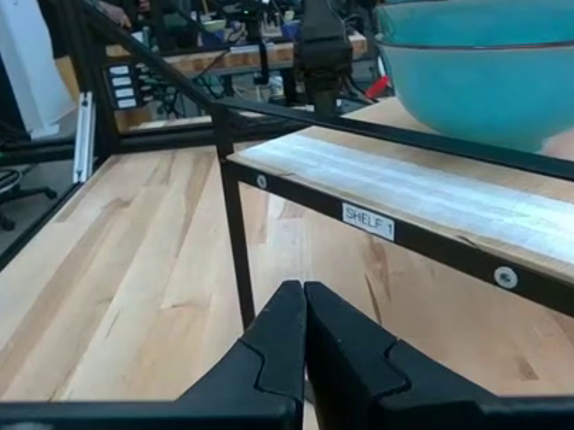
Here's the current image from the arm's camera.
larger camera distance the surface at [3, 254] or the surface at [482, 3]:
surface at [3, 254]
the surface at [13, 43] camera depth (centimeters):
317
lens-to-surface at [4, 212] distance (centimeters):
239
range to the surface at [363, 295] (centimeters):
37
camera-to-surface at [239, 276] distance (centimeters):
28
the surface at [488, 368] depth from viewpoint (centimeters):
29
